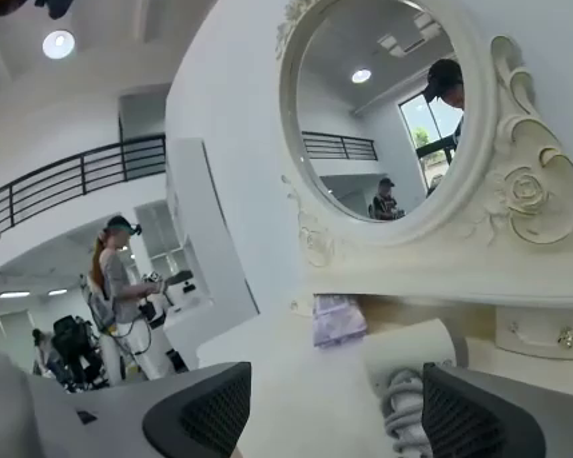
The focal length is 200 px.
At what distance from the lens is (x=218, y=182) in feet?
4.33

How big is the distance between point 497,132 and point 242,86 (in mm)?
868

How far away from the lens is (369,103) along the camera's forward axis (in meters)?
0.39

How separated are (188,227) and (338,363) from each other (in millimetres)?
1267

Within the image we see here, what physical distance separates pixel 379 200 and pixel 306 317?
0.36 metres

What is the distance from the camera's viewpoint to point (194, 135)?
1.64 meters

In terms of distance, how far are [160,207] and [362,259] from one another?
156.76 inches

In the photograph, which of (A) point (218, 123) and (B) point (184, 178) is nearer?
(A) point (218, 123)

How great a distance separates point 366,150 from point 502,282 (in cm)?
36.7

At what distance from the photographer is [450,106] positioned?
0.24 meters

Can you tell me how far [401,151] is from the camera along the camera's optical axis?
0.35m

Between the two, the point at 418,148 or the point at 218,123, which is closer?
the point at 418,148

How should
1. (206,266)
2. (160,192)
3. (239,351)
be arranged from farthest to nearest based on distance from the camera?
1. (160,192)
2. (206,266)
3. (239,351)

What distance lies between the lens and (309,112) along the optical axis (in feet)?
1.76

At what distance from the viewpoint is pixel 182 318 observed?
1200 mm

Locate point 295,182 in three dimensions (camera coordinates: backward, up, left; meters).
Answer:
(-0.593, 0.136, -0.025)

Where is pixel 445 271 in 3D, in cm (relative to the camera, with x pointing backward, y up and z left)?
(-25.8, -6.3, -25.7)

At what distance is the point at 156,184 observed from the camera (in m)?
3.33

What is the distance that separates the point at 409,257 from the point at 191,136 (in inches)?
76.31

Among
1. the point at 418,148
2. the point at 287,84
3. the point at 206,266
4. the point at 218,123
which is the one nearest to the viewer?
the point at 418,148

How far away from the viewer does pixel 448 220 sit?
0.875ft

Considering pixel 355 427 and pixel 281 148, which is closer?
pixel 355 427

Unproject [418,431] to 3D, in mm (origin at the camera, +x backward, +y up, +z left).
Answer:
(-81, -149, -91)
